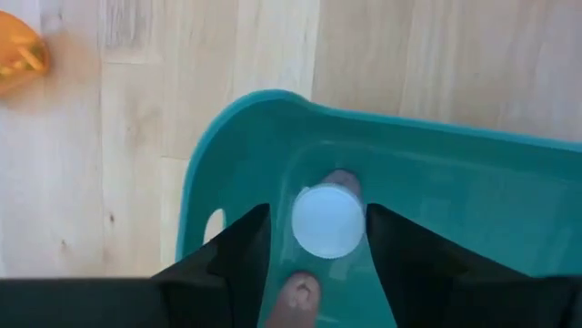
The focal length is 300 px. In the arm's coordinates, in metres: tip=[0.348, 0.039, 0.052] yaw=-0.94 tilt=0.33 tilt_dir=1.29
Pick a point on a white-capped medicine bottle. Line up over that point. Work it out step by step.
White-capped medicine bottle: at (328, 220)
Spot straight below the gripper: (320, 218)
Gap right in the picture ≈ 0.003 m
Gap up in the picture ≈ 0.001 m
Picture right, in the arm's axes = (cos(yaw), sin(yaw)) = (cos(-0.94), sin(-0.94)) = (0.590, -0.808)
Picture up, in the arm's axes = (-sin(yaw), cos(yaw)) = (0.808, 0.590)
Move = gap right * picture right + gap up * picture up = 0.003 * (0.590, -0.808) + 0.001 * (0.808, 0.590) = (0.003, -0.002) m
Target = tip + move = (0.348, 0.039) + (0.003, -0.002) = (0.351, 0.037) m
Distance to move = sqrt(0.003^2 + (-0.002)^2) = 0.004 m
Lined up before moving (within 0.02 m)? 0.004 < 0.02, so yes
